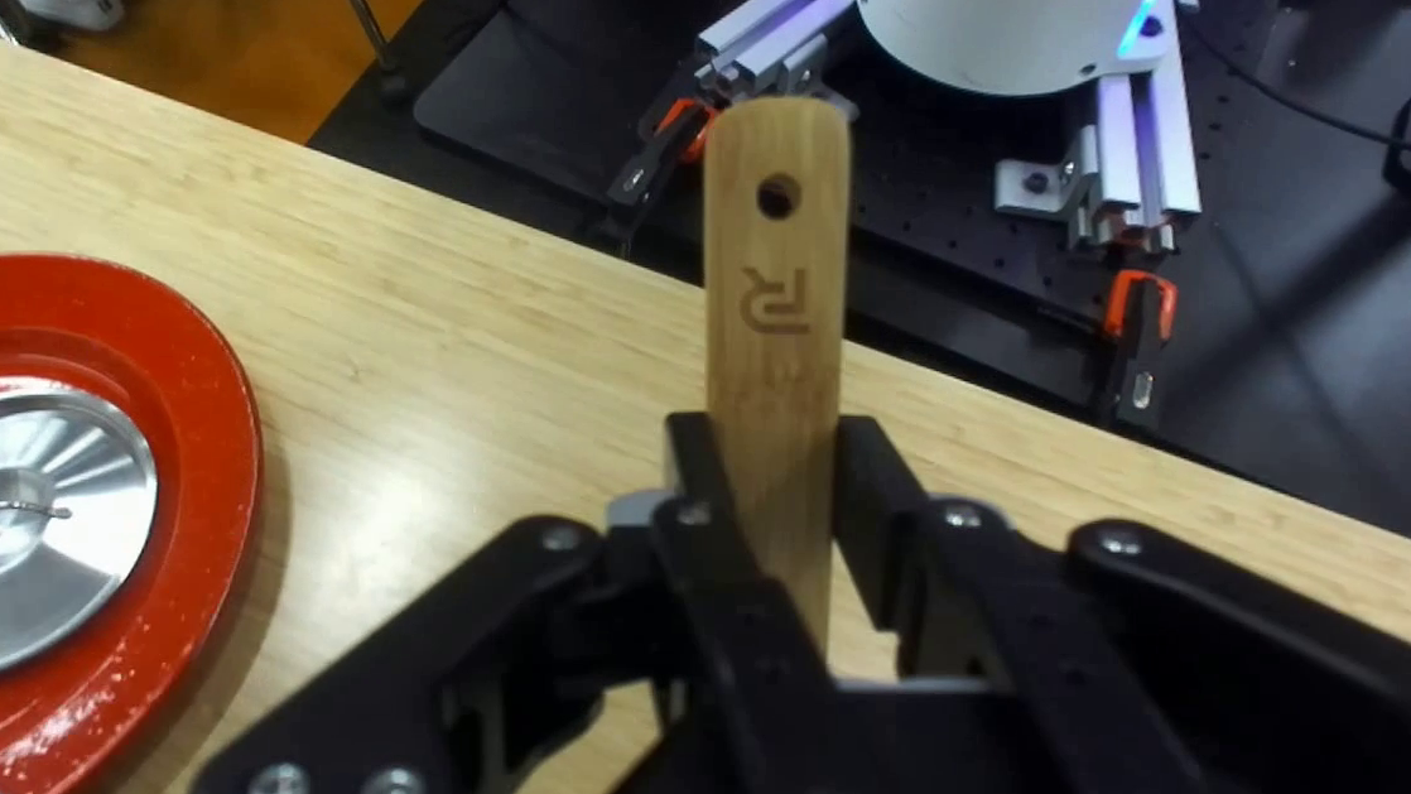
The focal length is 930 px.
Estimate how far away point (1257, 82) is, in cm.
56.3
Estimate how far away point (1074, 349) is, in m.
0.479
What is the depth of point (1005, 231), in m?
0.504
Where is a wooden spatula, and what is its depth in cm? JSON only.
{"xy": [779, 142], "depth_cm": 15.3}
